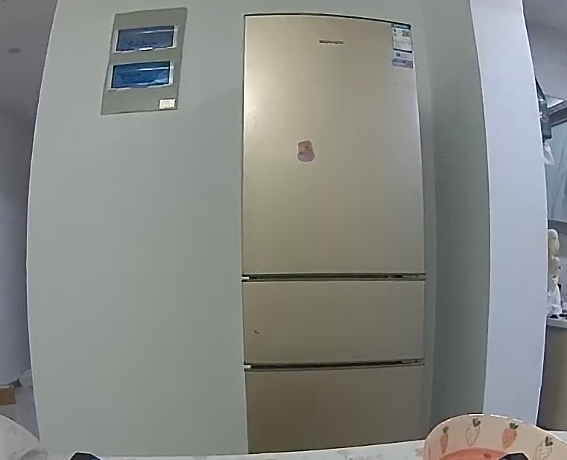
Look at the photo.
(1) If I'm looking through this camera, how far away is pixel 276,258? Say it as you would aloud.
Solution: one hundred twenty-five centimetres
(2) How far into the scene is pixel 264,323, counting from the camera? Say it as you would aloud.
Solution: one hundred twenty-three centimetres
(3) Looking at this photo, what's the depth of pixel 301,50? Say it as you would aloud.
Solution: one hundred thirty-two centimetres
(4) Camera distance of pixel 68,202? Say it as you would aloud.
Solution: one hundred seventy-five centimetres
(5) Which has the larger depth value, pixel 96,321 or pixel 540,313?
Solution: pixel 96,321
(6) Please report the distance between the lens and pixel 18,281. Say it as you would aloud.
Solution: three hundred fifty-four centimetres
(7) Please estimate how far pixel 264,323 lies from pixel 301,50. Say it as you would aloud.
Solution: eighty-two centimetres
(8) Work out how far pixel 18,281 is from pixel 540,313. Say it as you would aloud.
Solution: three hundred eighty-eight centimetres
